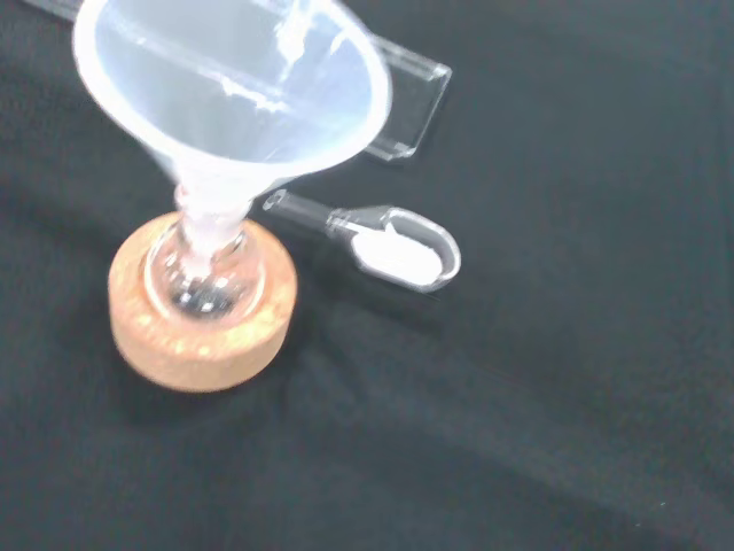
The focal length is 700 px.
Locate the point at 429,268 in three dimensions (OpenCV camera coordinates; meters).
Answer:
(0.031, -0.005, 0.371)

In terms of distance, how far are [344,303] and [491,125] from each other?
0.623 feet

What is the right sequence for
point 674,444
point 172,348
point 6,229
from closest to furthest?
point 172,348 < point 6,229 < point 674,444

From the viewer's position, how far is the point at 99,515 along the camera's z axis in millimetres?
269

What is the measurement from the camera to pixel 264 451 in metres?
0.300

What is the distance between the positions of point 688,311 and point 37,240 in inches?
14.01

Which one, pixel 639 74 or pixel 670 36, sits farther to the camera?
pixel 670 36

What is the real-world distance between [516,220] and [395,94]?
120 millimetres

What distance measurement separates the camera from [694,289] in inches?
16.85

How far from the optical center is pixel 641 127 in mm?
516

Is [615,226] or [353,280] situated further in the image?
[615,226]

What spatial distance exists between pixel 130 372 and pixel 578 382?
0.722ft

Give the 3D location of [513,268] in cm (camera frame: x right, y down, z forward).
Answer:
(8.2, -0.5, 40.1)

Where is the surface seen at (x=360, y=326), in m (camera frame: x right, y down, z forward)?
(-0.005, 0.025, 0.350)

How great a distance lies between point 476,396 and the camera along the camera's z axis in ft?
1.128

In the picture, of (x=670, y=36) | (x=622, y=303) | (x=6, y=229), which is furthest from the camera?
(x=670, y=36)

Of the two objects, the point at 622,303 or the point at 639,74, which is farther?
the point at 639,74

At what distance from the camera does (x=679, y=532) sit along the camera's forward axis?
32.8 centimetres

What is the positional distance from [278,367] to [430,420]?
76 mm

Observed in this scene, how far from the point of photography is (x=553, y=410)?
350 mm

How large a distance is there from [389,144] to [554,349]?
6.34 inches

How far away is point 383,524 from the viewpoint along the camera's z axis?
11.62 inches

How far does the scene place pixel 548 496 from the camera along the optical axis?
1.055 feet
